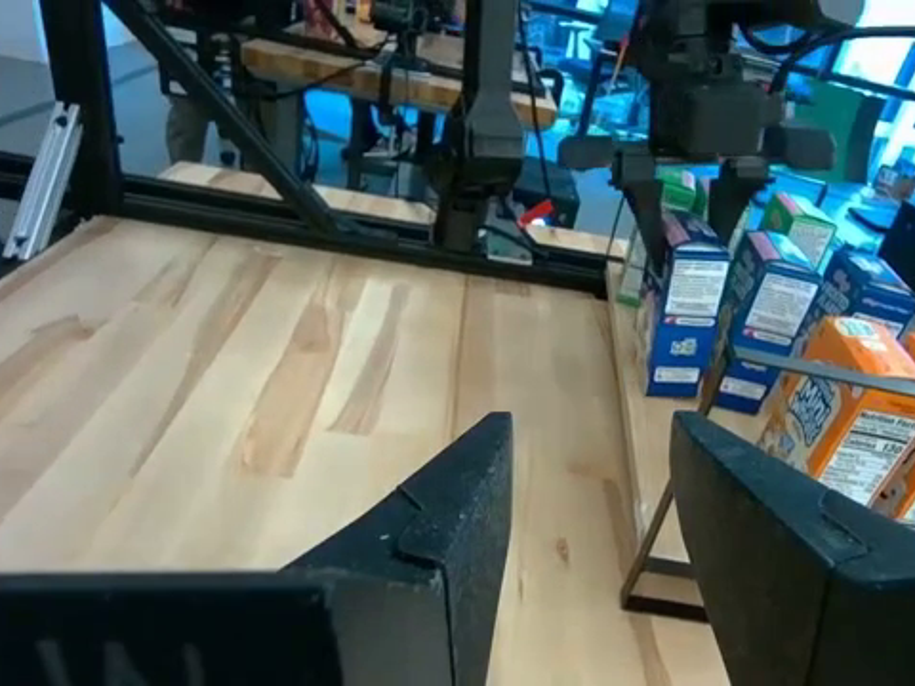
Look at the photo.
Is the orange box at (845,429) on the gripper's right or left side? right
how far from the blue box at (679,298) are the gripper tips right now ~334 millimetres
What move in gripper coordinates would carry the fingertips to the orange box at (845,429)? right: 145 millimetres, then down: 103 millimetres, then forward: 192 millimetres
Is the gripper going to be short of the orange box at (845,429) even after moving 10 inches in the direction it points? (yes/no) no
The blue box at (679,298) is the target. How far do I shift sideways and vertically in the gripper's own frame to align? right: 80 millimetres, then down: 69 millimetres
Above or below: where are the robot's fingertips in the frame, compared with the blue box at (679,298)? below
